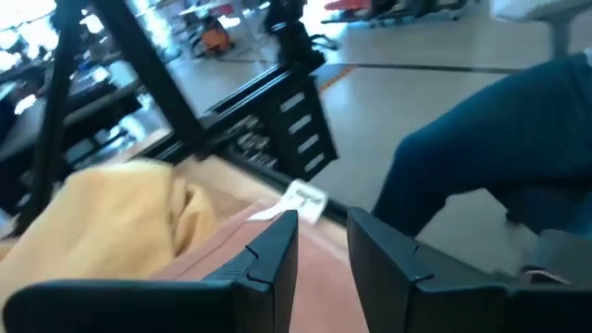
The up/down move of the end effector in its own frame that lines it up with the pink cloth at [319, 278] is 3.4 in down.
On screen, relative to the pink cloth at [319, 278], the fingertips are higher.
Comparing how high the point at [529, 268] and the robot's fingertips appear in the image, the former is lower.
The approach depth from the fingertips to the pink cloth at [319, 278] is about 2.8 in.
